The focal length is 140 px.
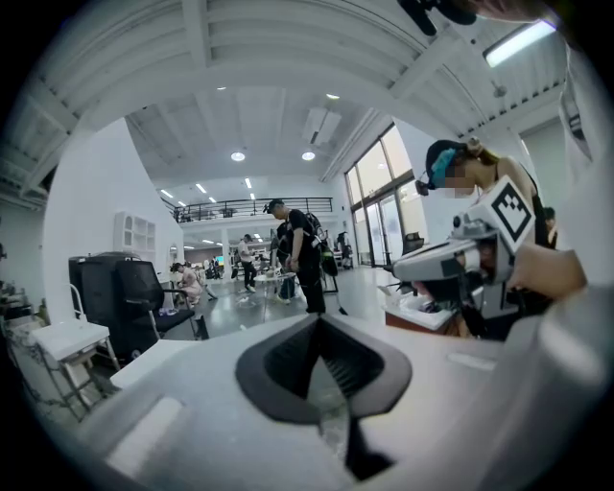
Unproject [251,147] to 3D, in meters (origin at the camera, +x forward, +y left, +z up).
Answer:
(4.806, 2.372, 3.808)

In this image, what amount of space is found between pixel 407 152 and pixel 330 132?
283.0cm

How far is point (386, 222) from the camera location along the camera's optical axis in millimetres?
4455

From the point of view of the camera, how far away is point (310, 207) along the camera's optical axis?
628.3 cm

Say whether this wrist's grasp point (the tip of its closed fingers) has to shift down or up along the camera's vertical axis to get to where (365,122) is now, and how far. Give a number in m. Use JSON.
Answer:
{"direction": "up", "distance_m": 3.568}

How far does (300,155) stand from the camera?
5.683m

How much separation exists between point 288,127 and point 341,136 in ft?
6.641

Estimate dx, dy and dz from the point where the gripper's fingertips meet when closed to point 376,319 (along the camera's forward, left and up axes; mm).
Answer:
(1495, -789, -890)

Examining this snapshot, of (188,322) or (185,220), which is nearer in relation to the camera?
(188,322)

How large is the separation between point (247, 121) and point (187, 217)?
4444mm

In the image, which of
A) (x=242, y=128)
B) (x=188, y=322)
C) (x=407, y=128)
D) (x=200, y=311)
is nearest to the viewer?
(x=188, y=322)

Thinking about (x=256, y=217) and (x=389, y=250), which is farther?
(x=256, y=217)

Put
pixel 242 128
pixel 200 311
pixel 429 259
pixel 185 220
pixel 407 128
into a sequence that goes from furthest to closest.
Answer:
pixel 185 220
pixel 242 128
pixel 407 128
pixel 200 311
pixel 429 259

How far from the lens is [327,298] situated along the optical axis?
103.52 inches

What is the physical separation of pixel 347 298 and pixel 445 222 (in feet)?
8.250

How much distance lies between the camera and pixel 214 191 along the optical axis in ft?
21.361

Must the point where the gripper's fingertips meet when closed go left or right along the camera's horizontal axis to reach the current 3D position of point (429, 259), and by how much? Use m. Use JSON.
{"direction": "right", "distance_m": 0.126}

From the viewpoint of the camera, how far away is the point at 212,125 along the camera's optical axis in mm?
3440

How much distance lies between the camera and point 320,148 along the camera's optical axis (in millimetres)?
5356

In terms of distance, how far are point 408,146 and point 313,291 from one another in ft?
12.669

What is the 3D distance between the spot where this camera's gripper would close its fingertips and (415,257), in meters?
0.131

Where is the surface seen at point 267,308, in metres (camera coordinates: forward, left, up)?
(2.294, 0.773, -1.094)

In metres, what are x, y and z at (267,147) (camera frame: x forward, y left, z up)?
(4.961, 1.789, 3.844)

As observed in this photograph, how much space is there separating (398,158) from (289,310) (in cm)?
469.5

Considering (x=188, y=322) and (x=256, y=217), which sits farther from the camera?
(x=256, y=217)

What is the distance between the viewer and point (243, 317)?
1923 millimetres

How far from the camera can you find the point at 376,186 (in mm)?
4556
